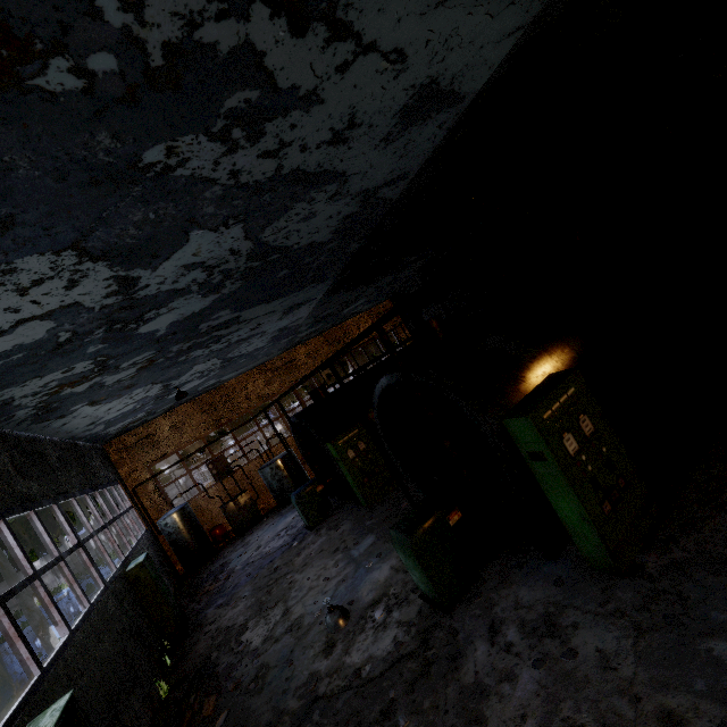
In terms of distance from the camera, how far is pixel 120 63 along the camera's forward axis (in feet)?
8.73

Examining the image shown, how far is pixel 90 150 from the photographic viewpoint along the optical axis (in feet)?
10.3

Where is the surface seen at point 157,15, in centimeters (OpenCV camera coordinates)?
(-142, -241, 251)

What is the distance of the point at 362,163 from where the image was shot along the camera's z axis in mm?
5922

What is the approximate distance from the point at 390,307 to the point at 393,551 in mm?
18440

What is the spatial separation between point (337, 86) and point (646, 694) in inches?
274

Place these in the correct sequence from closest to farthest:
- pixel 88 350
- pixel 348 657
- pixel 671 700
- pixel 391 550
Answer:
1. pixel 671 700
2. pixel 348 657
3. pixel 88 350
4. pixel 391 550

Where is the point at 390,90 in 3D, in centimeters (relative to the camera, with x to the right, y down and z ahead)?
(34, -346, 461)

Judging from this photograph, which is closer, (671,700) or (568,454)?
(671,700)

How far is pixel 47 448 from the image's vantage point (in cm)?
986

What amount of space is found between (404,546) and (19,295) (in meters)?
6.37

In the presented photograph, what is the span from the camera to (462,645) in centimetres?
508

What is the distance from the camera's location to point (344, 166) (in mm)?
5707

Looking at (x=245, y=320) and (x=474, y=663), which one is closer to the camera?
(x=474, y=663)

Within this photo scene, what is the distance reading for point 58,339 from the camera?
5781 mm

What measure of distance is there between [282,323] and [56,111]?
35.8ft

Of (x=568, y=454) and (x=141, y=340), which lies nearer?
(x=568, y=454)

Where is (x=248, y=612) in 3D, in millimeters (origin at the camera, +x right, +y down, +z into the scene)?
(-3026, 6543, 9539)

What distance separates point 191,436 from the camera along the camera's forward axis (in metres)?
18.1

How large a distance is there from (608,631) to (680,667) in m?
0.74

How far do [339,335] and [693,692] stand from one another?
20.5 meters

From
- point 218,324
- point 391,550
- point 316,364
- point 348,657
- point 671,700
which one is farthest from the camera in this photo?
point 316,364

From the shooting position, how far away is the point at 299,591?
29.9 ft
